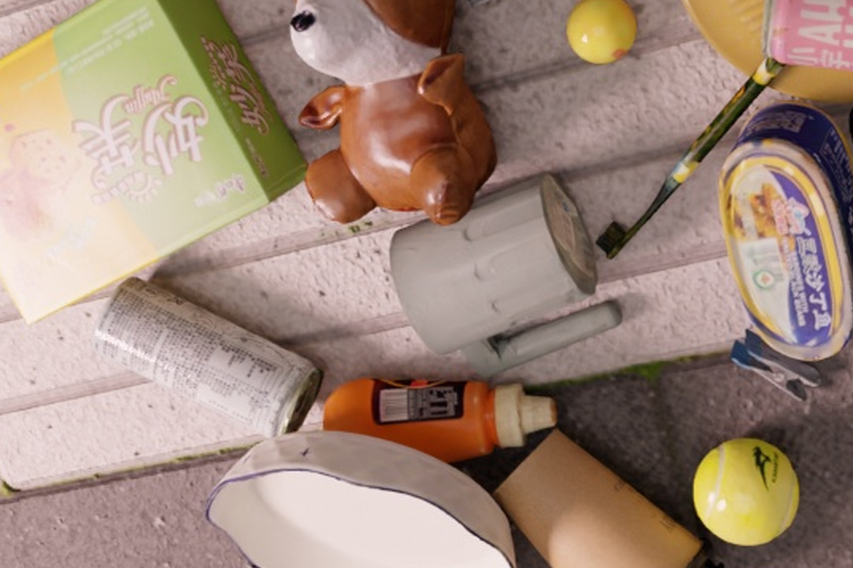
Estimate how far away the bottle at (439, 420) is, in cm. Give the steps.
Endpoints: (321, 418), (556, 424)
Physical size ~ 15.3 cm
Size in the image = sqrt((556 - 321)**2 + (424 - 418)**2) = 235 px
Focal length ~ 1460 px
Depth = focal length * physical size / size in the image = 1460 * 15.3 / 235 = 95.1 cm
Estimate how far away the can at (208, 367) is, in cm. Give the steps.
Endpoints: (105, 305), (311, 409)
Physical size ~ 15.4 cm
Size in the image = sqrt((311 - 105)**2 + (409 - 305)**2) = 231 px
Depth = focal length * physical size / size in the image = 1460 * 15.4 / 231 = 97.3 cm
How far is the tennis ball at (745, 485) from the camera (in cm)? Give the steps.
Endpoints: (745, 437), (745, 546)
Physical size ~ 6.8 cm
Size in the image = 546 - 437 = 109 px
Depth = focal length * physical size / size in the image = 1460 * 6.8 / 109 = 91.1 cm
